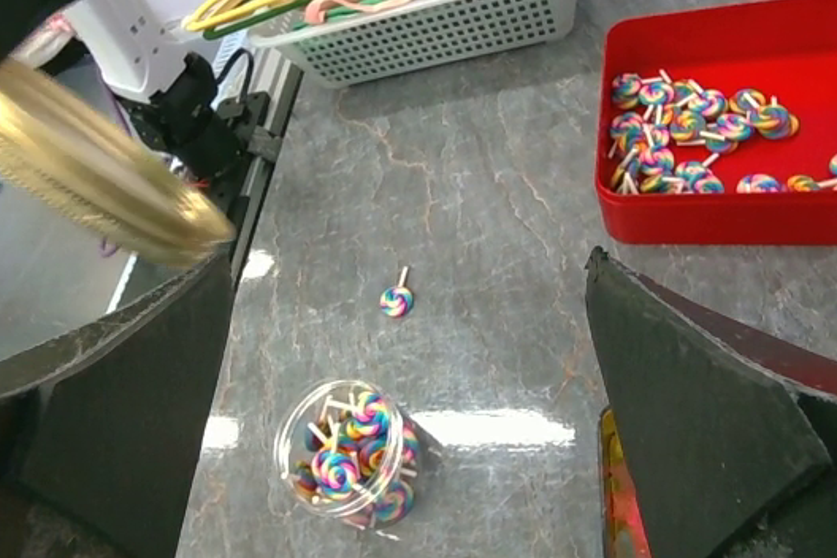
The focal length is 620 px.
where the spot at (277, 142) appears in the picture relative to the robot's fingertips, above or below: above
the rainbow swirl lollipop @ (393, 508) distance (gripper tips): 11.9 inches
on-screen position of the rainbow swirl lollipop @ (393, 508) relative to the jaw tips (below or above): below
